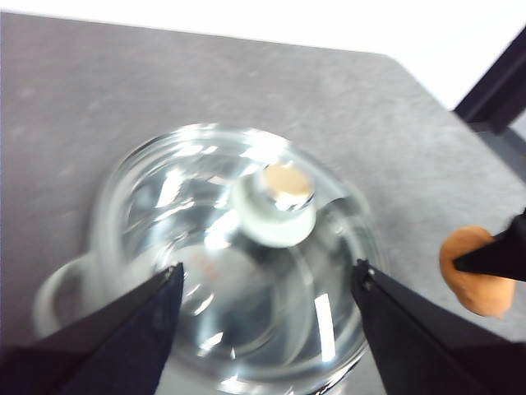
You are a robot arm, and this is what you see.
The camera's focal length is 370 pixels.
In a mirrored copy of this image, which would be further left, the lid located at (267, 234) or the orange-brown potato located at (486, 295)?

The orange-brown potato

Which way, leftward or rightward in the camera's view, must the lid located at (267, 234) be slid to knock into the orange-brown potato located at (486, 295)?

Rightward

